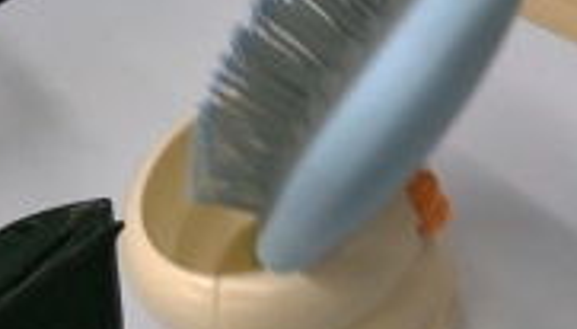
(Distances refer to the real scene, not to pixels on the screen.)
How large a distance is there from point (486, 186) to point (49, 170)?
250 millimetres

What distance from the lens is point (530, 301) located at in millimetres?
267

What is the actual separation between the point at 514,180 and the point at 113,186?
214 mm

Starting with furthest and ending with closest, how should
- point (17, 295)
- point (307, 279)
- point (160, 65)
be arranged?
point (160, 65) → point (307, 279) → point (17, 295)

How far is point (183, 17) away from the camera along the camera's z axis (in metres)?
0.477

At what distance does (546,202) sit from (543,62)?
0.090 meters

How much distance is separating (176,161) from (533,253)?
149 mm

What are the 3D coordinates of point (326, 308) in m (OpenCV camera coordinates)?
(0.011, 0.041, 0.199)

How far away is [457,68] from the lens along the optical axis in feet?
0.389

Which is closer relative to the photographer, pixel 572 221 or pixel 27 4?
pixel 572 221

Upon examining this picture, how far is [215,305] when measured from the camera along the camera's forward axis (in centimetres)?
20.1

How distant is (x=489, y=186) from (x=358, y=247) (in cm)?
13.5

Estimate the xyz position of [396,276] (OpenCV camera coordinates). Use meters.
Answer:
(0.033, 0.034, 0.207)

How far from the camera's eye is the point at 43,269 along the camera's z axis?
7.4cm

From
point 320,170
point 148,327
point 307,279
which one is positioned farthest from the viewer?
point 148,327

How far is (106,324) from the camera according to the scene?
85mm

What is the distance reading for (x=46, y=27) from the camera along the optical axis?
52.2 cm

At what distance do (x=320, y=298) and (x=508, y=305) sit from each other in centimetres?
10.9

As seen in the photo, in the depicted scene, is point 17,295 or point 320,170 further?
point 320,170

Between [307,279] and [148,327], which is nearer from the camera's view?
[307,279]

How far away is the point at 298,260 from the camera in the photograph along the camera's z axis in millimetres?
159

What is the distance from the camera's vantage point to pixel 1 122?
0.464 m

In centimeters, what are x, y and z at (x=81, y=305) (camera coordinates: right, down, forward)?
(-2.2, 1.5, 8.0)
